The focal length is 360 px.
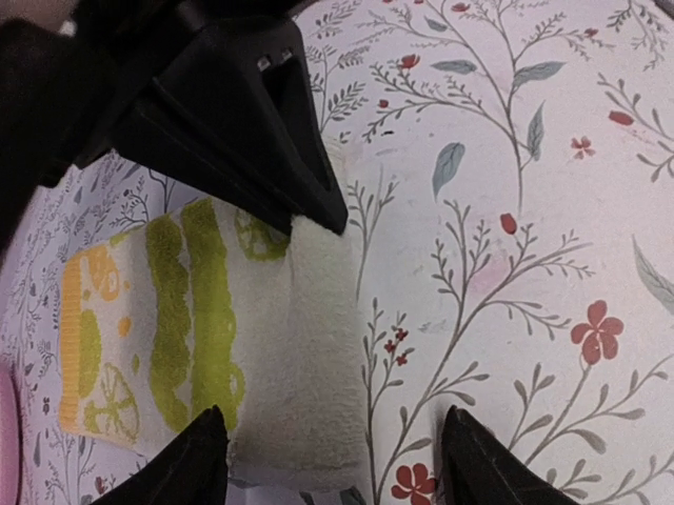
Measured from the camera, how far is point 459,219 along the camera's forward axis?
0.406 ft

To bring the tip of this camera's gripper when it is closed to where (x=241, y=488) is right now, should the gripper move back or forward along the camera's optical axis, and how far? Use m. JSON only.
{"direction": "forward", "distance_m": 0.023}

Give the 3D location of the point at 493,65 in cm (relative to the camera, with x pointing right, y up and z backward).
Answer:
(7.5, 8.6, -14.4)

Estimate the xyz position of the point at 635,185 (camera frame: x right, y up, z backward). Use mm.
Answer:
(108, 22, -96)

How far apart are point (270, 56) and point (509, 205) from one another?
3.67 inches

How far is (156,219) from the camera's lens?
17.1 centimetres

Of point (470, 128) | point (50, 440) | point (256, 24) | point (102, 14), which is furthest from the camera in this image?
point (50, 440)

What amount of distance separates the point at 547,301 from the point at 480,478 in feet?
0.19

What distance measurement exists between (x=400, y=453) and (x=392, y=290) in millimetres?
56

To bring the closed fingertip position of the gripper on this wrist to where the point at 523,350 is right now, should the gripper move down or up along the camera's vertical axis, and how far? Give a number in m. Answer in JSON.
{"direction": "up", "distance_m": 0.020}

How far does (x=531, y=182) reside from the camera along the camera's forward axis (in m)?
0.12

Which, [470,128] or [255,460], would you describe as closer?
[255,460]

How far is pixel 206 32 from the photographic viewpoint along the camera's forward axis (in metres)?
0.07

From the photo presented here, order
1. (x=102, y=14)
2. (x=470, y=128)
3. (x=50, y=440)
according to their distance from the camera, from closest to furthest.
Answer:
(x=102, y=14), (x=470, y=128), (x=50, y=440)

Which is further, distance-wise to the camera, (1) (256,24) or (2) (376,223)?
(2) (376,223)

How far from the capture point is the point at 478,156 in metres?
0.13

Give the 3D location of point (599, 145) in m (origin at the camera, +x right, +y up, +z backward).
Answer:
(0.101, 0.039, -0.107)

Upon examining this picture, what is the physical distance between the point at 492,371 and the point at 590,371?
3.1 cm

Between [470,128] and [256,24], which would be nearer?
[256,24]

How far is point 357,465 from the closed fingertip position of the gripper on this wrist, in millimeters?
23

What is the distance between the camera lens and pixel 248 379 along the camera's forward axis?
4.78 inches

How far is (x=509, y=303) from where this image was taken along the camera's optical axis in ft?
0.34

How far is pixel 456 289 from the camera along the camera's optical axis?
11.4cm

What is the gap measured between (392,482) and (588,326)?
0.257ft

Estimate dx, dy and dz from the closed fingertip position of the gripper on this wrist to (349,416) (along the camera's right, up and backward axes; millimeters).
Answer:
(4, -2, -12)

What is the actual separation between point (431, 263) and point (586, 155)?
0.07 metres

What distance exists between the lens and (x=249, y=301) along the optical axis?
0.443 ft
